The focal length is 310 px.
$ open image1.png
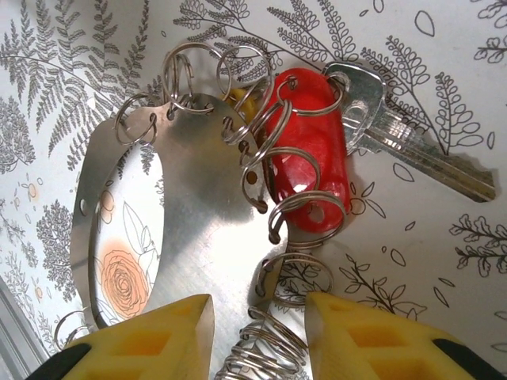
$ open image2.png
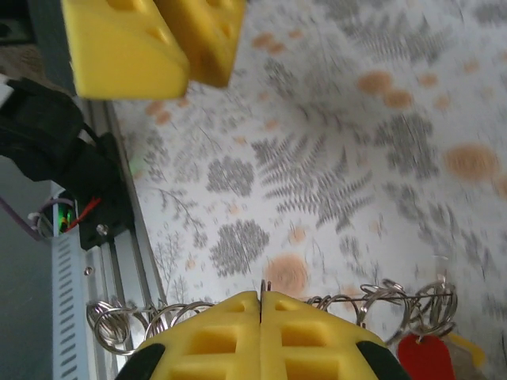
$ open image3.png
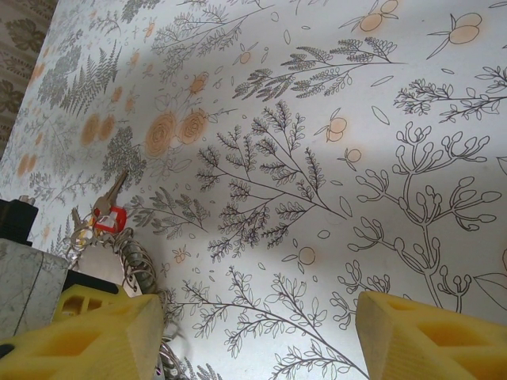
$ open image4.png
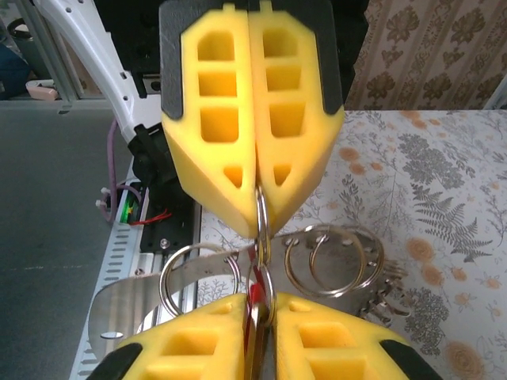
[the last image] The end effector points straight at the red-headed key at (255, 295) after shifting 1 millimetre left and 11 millimetres up.
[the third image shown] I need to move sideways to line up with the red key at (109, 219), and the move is 130 millimetres left.
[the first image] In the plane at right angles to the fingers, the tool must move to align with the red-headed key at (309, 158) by 14 millimetres right and 43 millimetres up.
